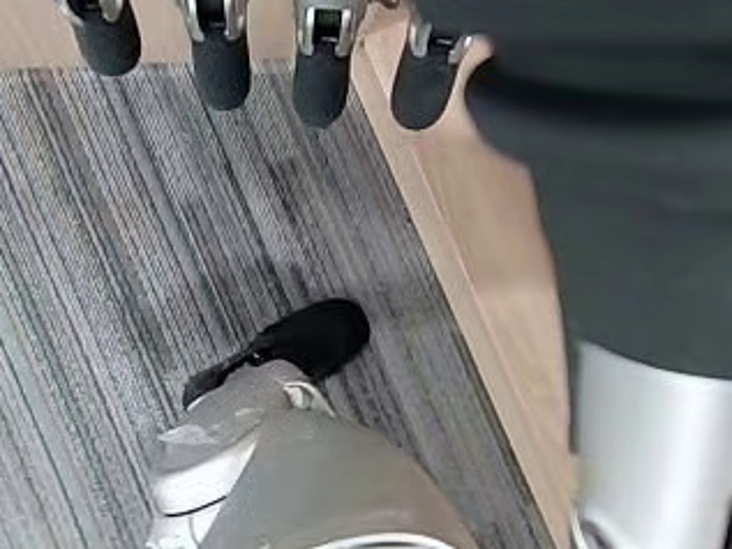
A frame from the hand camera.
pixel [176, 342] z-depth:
66.5cm.
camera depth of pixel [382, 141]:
72.7cm.
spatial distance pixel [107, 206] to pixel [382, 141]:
27.5cm.
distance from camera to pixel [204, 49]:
17.3cm.
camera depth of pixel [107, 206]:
66.4cm.
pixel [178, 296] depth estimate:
67.1cm.
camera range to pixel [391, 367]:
71.8cm.
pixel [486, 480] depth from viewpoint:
72.8cm.
